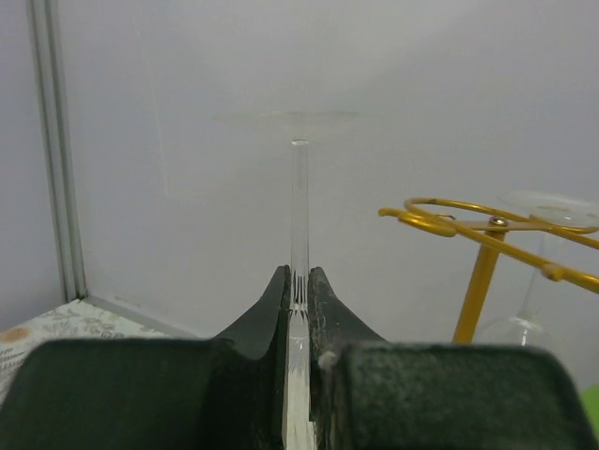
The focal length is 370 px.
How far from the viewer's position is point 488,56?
0.362 m

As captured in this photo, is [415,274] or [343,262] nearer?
[415,274]

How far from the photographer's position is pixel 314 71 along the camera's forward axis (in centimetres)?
43.4

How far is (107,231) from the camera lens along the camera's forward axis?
658mm

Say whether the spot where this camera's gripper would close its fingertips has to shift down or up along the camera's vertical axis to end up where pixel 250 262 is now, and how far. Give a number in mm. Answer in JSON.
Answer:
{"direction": "down", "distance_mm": 30}

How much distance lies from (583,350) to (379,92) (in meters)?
0.368

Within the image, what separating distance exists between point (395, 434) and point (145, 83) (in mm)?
606

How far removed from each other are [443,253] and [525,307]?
10.8cm

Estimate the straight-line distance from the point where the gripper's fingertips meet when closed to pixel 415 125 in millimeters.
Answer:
318

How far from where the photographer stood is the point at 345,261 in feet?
1.598

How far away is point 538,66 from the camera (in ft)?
1.143

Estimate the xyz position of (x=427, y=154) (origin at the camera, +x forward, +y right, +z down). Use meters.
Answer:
(0.411, 0.140, -0.084)

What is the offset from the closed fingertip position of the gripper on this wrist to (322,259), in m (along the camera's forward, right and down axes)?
(0.351, 0.027, 0.022)

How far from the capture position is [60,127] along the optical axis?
0.618 m

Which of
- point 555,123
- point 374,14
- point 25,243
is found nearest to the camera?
point 555,123

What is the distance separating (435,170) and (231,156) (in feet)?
0.890

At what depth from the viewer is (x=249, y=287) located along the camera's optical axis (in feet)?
1.846

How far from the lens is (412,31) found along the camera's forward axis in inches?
15.06

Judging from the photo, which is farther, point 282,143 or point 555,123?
point 282,143

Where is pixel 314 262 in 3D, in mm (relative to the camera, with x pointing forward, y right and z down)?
(507, 15, 46)

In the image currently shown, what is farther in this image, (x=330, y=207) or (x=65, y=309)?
(x=65, y=309)

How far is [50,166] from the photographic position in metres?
0.631

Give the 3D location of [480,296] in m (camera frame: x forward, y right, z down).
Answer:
(0.205, 0.100, 0.038)

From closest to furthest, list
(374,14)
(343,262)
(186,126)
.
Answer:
1. (374,14)
2. (343,262)
3. (186,126)

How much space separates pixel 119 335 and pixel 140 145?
0.311 m

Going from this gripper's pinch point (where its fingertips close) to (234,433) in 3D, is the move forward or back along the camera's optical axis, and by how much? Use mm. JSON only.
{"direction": "back", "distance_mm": 112}

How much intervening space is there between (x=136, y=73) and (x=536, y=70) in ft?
1.687
